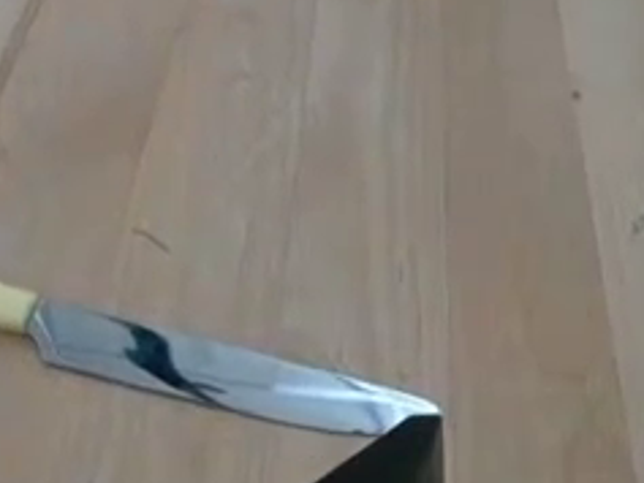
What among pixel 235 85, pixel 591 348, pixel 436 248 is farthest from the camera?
pixel 235 85

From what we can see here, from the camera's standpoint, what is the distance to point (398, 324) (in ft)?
0.812

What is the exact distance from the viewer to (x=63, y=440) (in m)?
0.226

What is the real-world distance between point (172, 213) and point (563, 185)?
4.82 inches

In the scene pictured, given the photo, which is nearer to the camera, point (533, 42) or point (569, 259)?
point (569, 259)

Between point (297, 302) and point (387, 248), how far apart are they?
0.107 feet

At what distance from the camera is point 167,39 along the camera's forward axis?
1.073ft

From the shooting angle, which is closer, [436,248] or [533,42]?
[436,248]

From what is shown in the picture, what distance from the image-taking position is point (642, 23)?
0.343 m

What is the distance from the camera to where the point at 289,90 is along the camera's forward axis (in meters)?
0.312

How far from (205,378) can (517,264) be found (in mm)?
96

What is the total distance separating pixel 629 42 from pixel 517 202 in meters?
0.104

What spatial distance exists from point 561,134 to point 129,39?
0.152m

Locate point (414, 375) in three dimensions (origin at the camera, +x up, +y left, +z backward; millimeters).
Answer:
(-36, -25, -237)

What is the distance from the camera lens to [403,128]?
0.300 meters

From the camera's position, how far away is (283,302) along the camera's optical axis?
25.3 centimetres

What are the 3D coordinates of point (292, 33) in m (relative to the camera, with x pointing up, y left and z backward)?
(0.074, 0.009, -0.332)

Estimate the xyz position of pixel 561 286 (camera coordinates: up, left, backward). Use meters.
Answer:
(-0.013, -0.071, -0.256)

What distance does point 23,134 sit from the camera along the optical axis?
295mm

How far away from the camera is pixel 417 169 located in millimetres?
287

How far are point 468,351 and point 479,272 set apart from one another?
29mm

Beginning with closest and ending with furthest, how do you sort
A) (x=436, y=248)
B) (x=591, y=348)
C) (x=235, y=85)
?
(x=591, y=348) → (x=436, y=248) → (x=235, y=85)

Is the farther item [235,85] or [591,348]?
[235,85]
